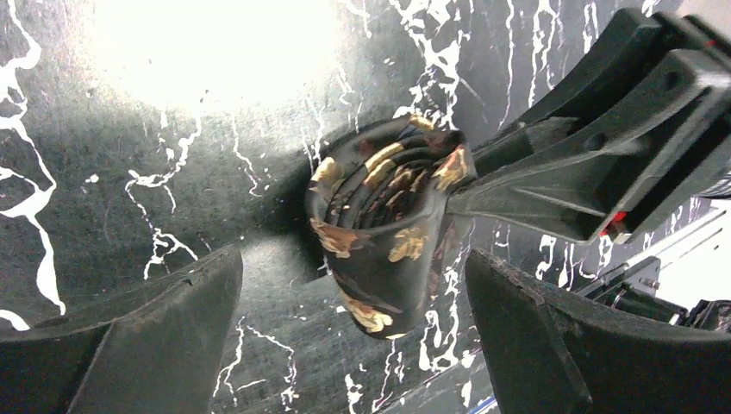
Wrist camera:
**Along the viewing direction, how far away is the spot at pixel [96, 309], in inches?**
In this image, the depth of the spot at pixel [96, 309] is roughly 3.3 inches.

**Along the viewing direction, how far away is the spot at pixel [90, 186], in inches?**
In this image, the depth of the spot at pixel [90, 186] is roughly 6.2 inches.

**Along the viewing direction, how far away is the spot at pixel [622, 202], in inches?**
In this image, the depth of the spot at pixel [622, 202] is roughly 7.0 inches.

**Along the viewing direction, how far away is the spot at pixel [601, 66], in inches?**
In this image, the depth of the spot at pixel [601, 66] is roughly 6.9 inches.

